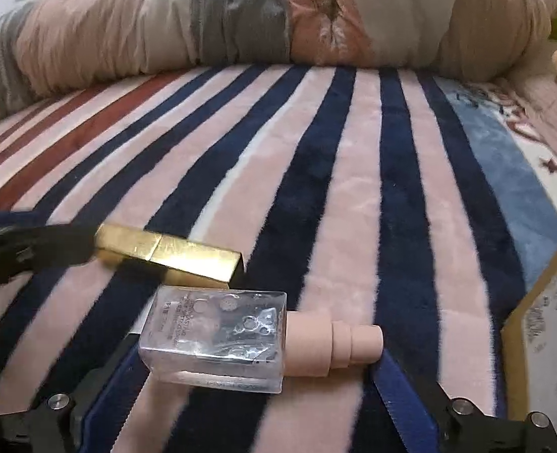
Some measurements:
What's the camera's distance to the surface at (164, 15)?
15.4 in
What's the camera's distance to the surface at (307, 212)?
7.3 in
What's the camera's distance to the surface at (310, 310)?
5.4 in
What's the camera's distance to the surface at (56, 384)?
4.2 in
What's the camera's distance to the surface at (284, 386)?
4.4 in
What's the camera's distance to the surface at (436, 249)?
6.3 in
